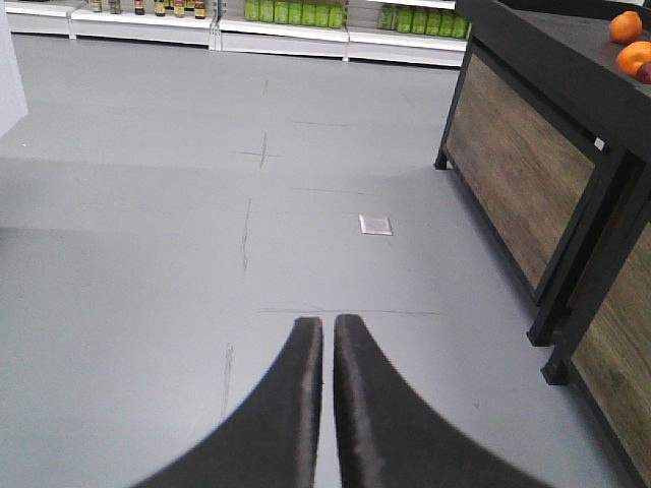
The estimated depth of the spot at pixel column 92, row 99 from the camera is 2.62 meters.
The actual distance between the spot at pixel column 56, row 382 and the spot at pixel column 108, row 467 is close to 0.27 meters.
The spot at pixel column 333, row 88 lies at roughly 3.14 meters from the camera.
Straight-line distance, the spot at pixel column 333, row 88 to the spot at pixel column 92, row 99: 1.37 meters.
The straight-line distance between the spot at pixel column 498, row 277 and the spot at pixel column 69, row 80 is 2.48 meters.
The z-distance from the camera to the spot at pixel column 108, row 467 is 1.03 meters.
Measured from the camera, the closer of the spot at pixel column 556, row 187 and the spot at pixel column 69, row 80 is the spot at pixel column 556, row 187.
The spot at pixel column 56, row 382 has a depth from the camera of 1.19 meters.
